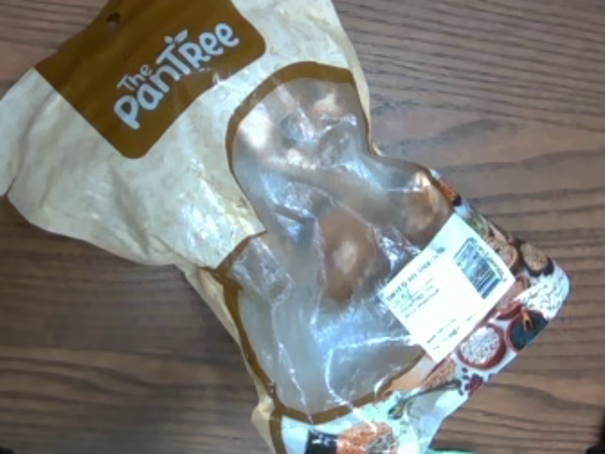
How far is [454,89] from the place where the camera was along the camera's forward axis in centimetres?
27.2

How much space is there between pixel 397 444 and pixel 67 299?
0.485ft

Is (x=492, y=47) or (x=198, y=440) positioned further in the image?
(x=492, y=47)

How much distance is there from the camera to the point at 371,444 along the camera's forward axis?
0.229 metres

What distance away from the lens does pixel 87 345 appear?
0.793 ft

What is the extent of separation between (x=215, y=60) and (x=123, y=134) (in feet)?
0.135

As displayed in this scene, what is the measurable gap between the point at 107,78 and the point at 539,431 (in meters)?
0.252

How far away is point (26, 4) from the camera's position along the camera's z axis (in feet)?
0.775

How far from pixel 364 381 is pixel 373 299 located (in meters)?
0.032

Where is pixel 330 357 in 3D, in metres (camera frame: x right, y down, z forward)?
(0.011, 0.051, 0.224)

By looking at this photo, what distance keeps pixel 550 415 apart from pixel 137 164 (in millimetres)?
228

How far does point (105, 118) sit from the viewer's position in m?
0.204

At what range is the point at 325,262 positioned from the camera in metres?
0.232

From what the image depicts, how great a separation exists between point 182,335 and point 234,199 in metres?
0.076

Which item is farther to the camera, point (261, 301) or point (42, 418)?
point (42, 418)

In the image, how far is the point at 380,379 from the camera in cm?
22.8

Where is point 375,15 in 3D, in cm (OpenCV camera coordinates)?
(3.2, -9.3, 26.5)

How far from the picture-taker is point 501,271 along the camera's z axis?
0.788 feet

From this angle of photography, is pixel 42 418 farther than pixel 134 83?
Yes

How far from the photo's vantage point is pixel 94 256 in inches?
9.53

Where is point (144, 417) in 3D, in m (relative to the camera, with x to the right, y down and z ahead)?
(-0.068, 0.082, 0.247)

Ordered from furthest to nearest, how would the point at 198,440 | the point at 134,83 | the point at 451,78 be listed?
1. the point at 451,78
2. the point at 198,440
3. the point at 134,83

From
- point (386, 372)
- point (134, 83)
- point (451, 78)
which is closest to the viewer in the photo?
point (134, 83)
